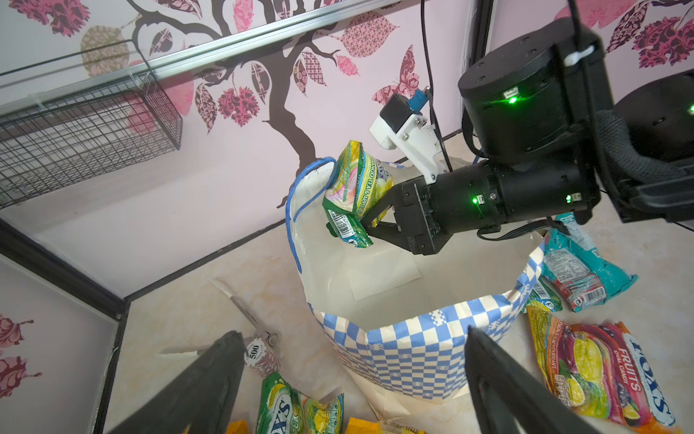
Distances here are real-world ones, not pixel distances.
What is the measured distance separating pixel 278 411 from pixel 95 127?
1.816ft

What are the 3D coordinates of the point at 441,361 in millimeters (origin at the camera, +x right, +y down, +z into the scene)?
(70, 109, 184)

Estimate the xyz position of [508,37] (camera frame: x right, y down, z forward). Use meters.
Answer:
(0.448, -0.450, 0.684)

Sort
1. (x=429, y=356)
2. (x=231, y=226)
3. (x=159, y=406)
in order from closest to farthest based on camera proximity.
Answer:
(x=159, y=406), (x=429, y=356), (x=231, y=226)

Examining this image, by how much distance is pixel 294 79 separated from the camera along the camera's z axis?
58.0 centimetres

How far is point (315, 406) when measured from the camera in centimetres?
35.5

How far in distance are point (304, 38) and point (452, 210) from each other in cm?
52.4

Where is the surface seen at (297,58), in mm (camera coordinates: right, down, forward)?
(-121, -322, 560)

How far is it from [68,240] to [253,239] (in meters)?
0.370

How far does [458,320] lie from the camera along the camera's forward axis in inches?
6.76

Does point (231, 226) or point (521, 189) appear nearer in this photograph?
point (521, 189)

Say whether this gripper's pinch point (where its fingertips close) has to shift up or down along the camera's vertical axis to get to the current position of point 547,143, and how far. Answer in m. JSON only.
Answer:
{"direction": "up", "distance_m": 0.089}

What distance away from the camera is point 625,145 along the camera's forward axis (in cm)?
14.3

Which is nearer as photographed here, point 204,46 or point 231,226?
point 204,46

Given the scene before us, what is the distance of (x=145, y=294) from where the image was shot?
0.612m

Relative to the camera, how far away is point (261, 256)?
633 millimetres

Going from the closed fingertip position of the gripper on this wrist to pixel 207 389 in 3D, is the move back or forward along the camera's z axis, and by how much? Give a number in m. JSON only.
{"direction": "back", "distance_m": 0.021}

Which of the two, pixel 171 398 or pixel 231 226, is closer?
pixel 171 398

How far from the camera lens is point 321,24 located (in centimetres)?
51.6

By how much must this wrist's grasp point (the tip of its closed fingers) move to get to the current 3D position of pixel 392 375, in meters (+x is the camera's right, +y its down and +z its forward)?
(0.037, 0.087, 0.116)

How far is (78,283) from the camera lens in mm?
535

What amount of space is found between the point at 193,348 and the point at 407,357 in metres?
0.502

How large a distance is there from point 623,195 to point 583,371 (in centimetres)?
31.5

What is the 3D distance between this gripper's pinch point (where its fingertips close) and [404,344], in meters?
0.096

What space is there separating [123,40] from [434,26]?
0.706 m

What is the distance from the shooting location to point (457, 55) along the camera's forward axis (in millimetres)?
774

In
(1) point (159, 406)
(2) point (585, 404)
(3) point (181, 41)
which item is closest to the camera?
(1) point (159, 406)
